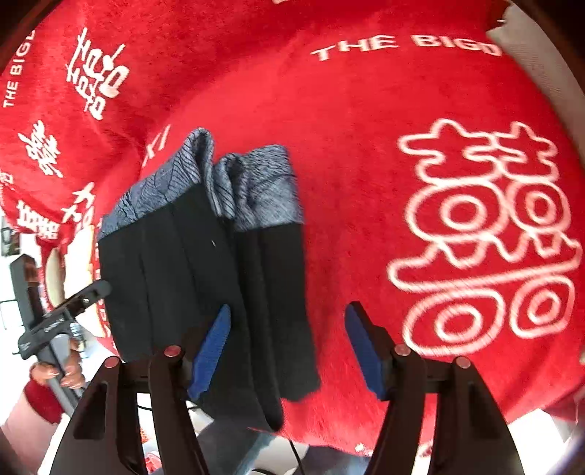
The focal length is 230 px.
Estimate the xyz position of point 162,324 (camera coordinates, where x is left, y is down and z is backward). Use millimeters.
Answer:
(100, 59, -154)

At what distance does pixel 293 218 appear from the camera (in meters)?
0.131

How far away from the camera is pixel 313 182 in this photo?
171 mm

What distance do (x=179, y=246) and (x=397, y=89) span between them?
21.2 centimetres

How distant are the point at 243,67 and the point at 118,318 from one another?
0.354m

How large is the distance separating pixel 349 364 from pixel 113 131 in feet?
1.677

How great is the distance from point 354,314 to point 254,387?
73 millimetres

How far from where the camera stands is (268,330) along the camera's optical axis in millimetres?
118

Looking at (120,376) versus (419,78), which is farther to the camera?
(419,78)

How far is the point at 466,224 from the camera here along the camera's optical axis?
4.63 inches

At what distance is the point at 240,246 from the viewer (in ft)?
0.396

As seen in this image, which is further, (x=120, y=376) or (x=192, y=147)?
(x=192, y=147)

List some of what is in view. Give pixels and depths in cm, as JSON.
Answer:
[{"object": "red blanket", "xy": [402, 145], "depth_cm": 14.0}, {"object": "pants", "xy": [205, 277], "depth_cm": 12.6}]

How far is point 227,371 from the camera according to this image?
118 millimetres

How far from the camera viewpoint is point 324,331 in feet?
0.530

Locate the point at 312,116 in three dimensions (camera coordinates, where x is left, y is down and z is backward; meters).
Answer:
(-0.022, -0.119, -0.177)

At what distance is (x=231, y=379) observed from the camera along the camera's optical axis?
117 mm

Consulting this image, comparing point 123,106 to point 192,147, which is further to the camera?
point 123,106
